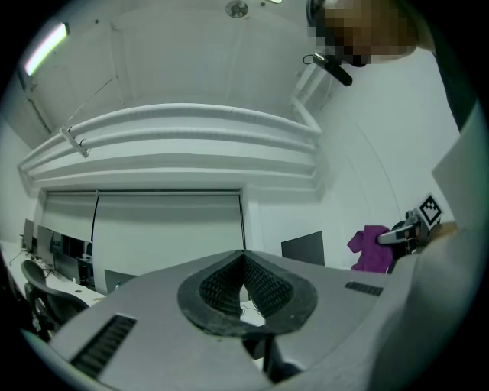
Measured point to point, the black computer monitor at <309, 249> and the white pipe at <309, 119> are 1.278 metres apart.
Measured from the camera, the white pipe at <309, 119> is 0.990 metres away.
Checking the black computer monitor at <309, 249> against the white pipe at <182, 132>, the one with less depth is the white pipe.
